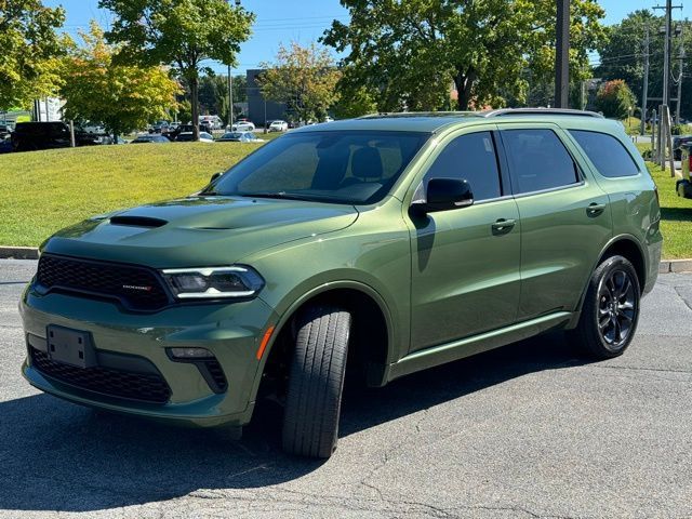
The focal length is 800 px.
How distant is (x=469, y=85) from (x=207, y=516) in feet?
110

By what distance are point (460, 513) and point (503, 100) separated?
116 feet

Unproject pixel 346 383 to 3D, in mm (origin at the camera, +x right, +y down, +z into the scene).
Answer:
(4, 802, 5176)

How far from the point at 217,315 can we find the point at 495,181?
2.28 meters

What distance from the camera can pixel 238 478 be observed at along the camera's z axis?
152 inches

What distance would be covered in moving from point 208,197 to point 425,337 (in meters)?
1.64

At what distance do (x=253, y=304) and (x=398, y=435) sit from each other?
4.37ft

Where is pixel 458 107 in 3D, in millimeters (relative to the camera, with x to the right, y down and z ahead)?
(5191, -6979, 36719)

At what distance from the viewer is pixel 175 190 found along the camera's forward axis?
60.0 ft

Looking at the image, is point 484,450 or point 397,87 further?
point 397,87

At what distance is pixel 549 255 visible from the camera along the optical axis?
530cm

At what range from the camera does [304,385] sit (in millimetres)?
3830

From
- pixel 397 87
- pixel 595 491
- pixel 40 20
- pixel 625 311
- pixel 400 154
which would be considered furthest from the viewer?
pixel 397 87

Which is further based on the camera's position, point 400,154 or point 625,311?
point 625,311

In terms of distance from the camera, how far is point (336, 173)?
16.1ft

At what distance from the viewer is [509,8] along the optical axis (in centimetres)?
3312

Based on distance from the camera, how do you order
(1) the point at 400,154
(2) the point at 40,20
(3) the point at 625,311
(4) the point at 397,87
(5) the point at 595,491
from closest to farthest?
1. (5) the point at 595,491
2. (1) the point at 400,154
3. (3) the point at 625,311
4. (2) the point at 40,20
5. (4) the point at 397,87

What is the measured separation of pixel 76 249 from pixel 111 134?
136 feet

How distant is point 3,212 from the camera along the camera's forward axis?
15.9 metres

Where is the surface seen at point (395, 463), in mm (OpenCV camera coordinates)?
(250, 1037, 4066)

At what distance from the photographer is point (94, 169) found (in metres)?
21.2

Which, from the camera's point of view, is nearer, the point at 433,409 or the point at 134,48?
the point at 433,409

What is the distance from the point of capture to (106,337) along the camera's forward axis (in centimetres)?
370
